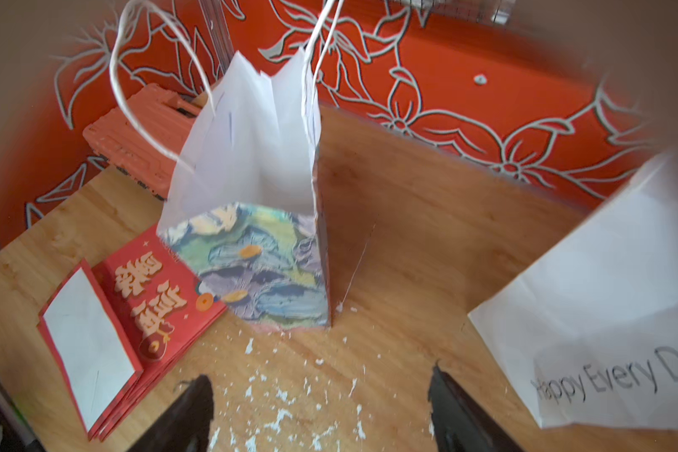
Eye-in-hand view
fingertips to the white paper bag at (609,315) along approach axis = 5 inches
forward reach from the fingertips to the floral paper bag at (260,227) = 5 inches
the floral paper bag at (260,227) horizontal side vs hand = left
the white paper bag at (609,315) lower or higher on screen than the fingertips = higher
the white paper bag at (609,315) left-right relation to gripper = right
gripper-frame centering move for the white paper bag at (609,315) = 10 inches to the right / 3 inches down
